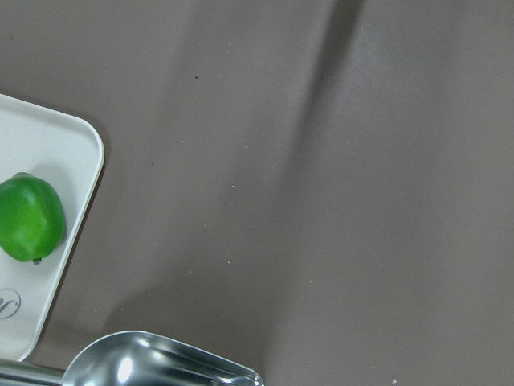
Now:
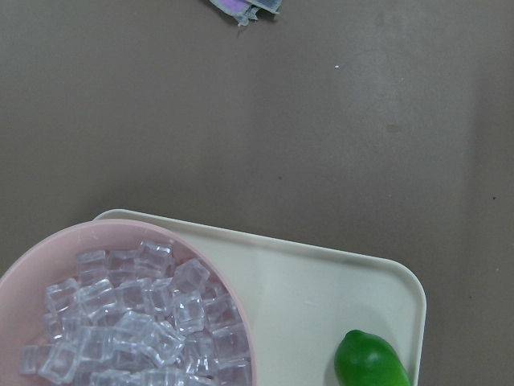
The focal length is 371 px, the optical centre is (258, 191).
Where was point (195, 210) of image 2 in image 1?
out of view
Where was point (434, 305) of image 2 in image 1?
[119, 167]
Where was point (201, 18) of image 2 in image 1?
out of view
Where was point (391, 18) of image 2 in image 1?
out of view
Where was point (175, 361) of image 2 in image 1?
out of view
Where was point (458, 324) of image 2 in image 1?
[136, 186]
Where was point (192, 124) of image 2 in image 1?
out of view
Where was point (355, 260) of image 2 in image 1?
[57, 119]
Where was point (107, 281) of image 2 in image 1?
out of view
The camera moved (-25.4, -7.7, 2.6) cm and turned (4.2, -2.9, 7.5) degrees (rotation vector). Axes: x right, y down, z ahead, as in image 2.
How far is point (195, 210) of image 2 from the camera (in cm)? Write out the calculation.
Match in image 1: out of view, so can't triangulate
Depth ≈ 35.2 cm
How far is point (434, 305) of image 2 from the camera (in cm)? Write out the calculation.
Match in image 1: (119, 167)
Lens distortion: small
Without the rotation = (119, 167) rotated by (-4.2, 2.9, -7.5) degrees = (140, 211)
Disparity in x = 140 − 434 = -294 px
Pixels from centre = 140 − 258 = -118 px
Depth = (focal length × move right − pixels from centre × move ahead) ÷ disparity = (371 × (-25.4) − (-118) × 2.6) ÷ (-294) = (-9423.4 − (-306.8)) ÷ (-294) = -9116.6 ÷ (-294) = 31.0 cm
